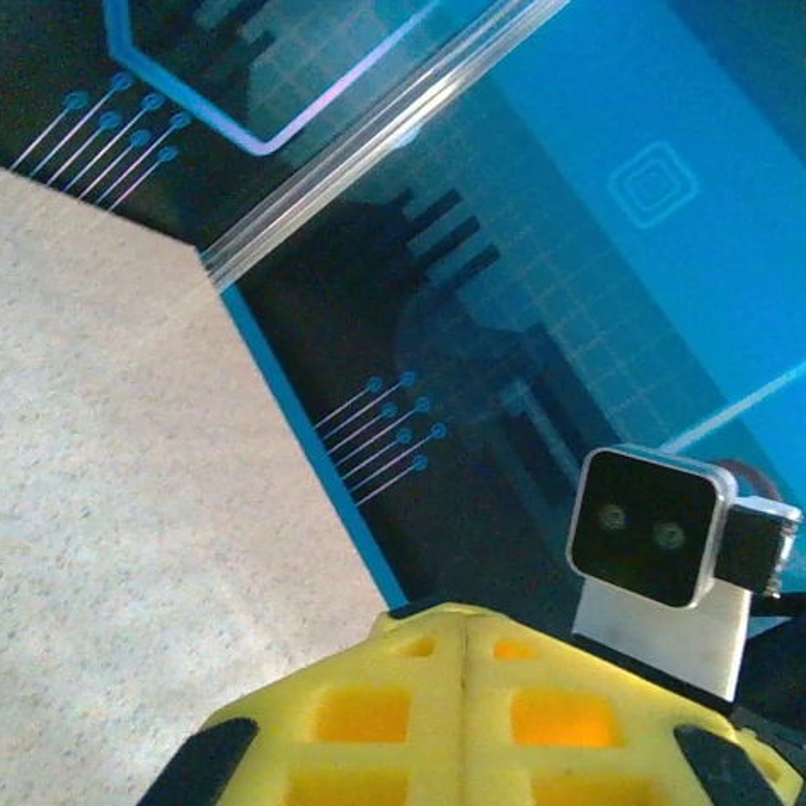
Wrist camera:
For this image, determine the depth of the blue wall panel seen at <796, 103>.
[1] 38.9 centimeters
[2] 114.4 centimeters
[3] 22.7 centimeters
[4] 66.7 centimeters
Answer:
[4]
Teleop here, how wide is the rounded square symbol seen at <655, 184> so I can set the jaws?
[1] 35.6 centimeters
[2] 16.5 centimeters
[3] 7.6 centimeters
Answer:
[3]
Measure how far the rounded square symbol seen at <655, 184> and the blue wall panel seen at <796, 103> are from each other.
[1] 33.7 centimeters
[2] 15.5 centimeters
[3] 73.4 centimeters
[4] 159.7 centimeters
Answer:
[2]
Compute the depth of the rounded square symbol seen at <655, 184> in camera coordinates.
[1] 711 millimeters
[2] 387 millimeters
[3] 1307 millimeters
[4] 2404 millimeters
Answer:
[1]
